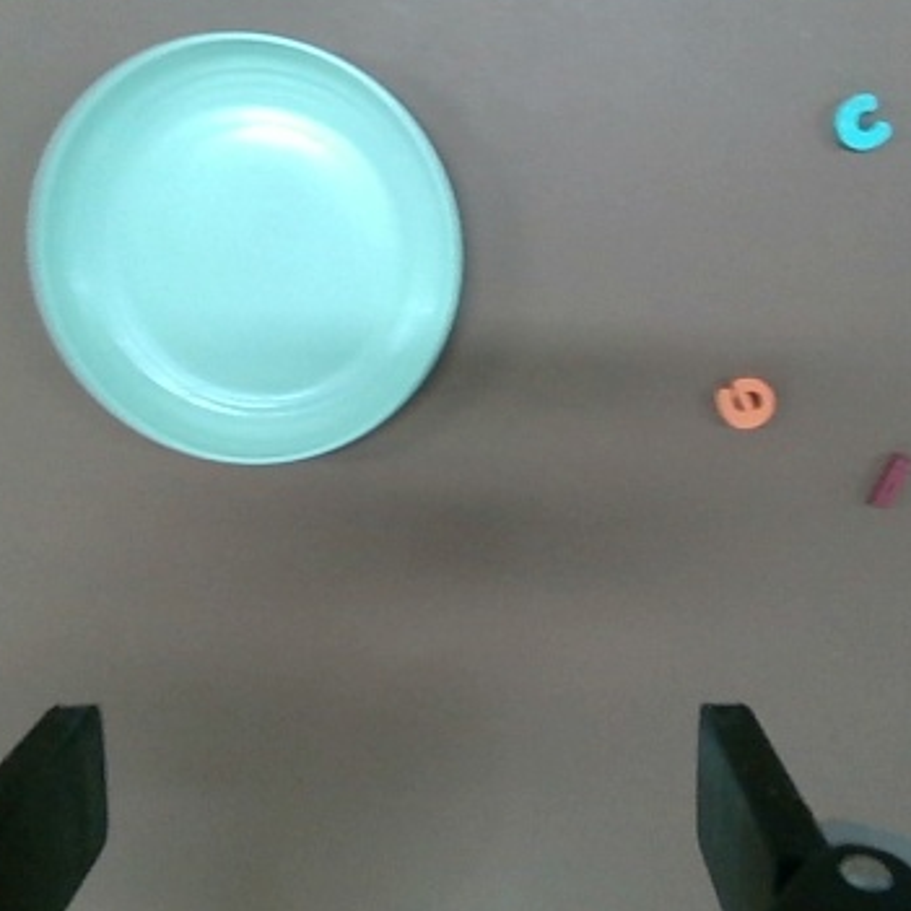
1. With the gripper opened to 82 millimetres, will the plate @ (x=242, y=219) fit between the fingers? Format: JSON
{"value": false}
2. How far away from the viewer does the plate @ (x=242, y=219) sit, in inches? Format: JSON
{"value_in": 18.8}
